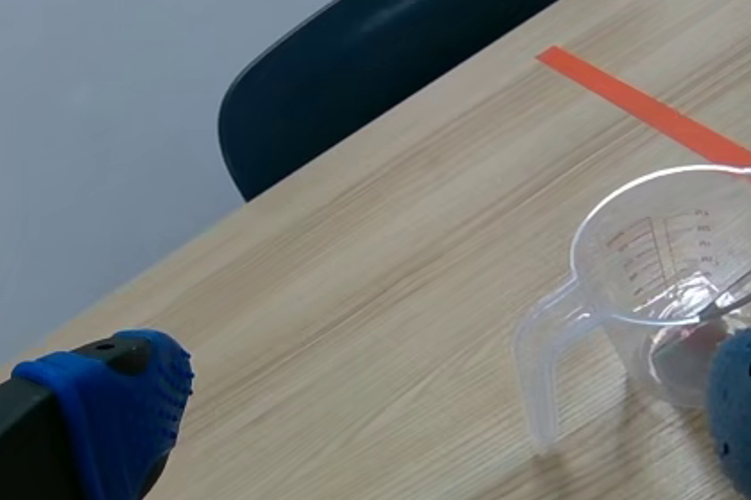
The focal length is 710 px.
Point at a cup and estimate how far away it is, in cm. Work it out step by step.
Position in the image: (664, 246)
Edge pixels: (626, 184), (690, 405)
Size in pixels = √((690 - 626)² + (405 - 184)²) = 230 px
Physical size ≈ 10.9 cm
Depth = focal length · physical size / size in pixels = 710 · 10.9 / 230 = 33.6 cm
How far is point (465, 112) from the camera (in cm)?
59.8
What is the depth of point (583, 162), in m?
0.49
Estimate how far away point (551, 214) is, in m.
0.47
